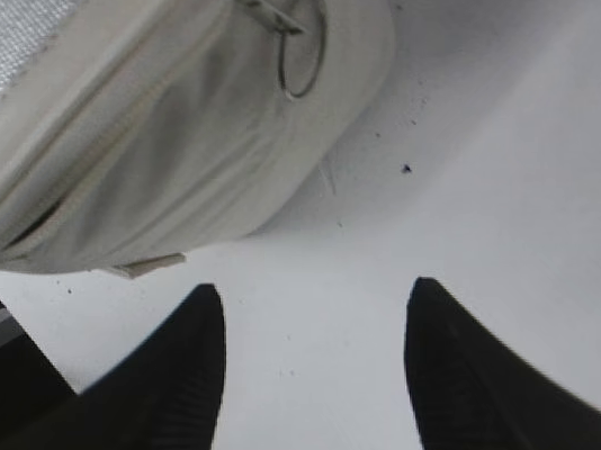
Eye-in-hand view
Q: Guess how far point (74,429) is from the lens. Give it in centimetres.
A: 7.2 centimetres
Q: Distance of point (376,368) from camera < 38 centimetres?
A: yes
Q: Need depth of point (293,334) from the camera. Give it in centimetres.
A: 25.8 centimetres
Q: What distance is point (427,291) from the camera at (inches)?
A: 4.4 inches
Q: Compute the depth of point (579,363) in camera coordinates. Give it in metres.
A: 0.218 metres
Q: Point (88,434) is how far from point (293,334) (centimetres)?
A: 19.0 centimetres
